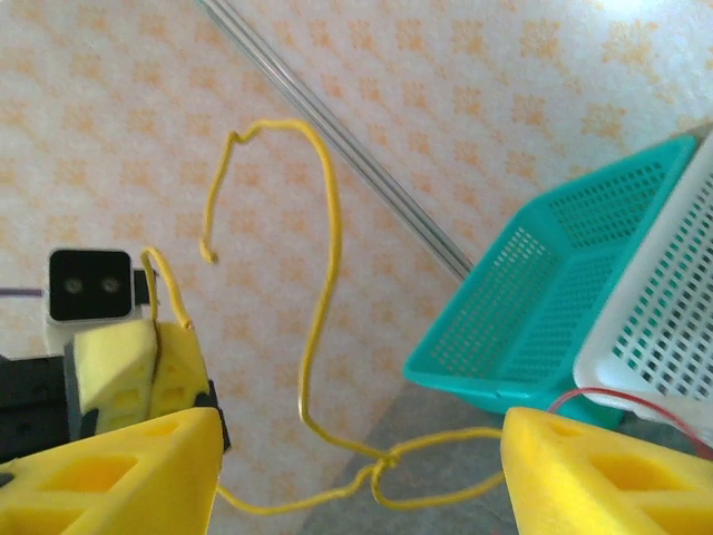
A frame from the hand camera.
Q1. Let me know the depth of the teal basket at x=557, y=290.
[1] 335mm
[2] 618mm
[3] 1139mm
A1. 2

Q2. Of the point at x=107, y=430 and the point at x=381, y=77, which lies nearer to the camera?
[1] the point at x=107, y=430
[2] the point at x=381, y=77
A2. 1

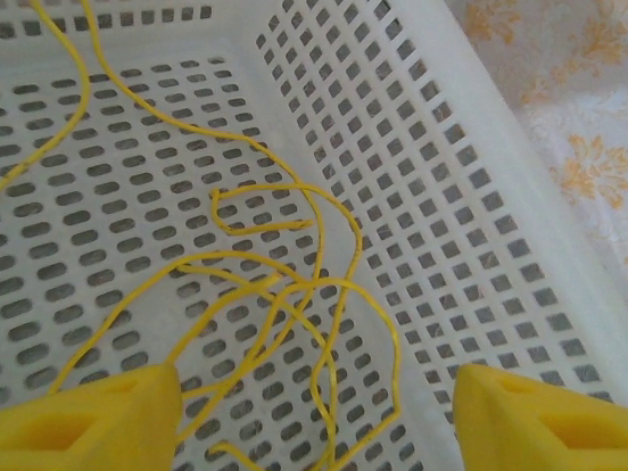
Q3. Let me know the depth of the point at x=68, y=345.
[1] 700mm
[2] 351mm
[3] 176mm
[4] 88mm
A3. 3

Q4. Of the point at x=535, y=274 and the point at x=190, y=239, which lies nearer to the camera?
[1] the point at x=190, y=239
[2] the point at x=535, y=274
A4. 2

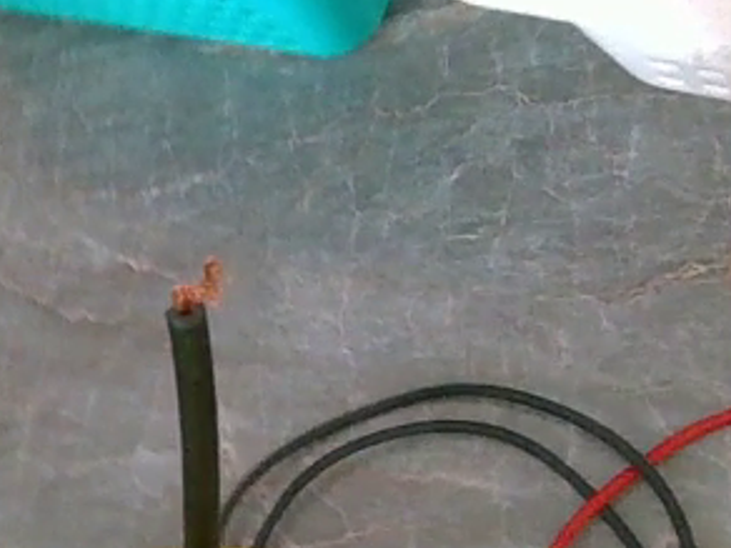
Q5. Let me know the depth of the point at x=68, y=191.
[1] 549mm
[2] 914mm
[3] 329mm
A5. 3

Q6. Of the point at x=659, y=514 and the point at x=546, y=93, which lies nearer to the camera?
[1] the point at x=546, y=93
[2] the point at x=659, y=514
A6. 2

